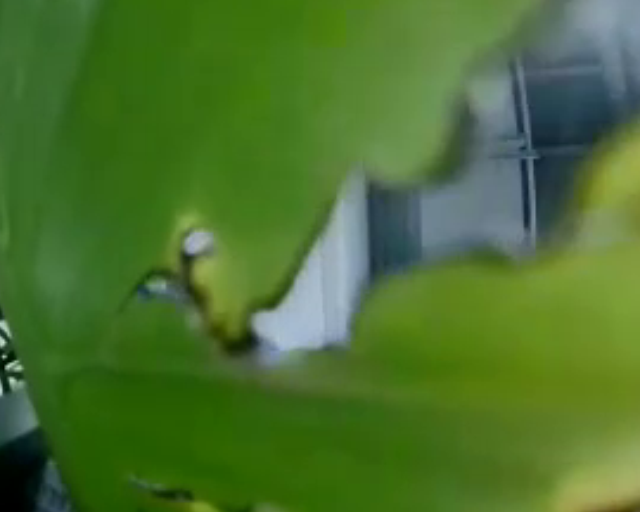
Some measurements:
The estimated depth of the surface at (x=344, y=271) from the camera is 1.95 meters.
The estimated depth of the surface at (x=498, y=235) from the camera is 1.91 meters.
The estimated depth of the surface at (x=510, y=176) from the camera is 1.81 meters.
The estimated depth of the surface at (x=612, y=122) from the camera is 1.71 meters.
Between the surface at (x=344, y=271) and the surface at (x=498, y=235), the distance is 0.89 meters.
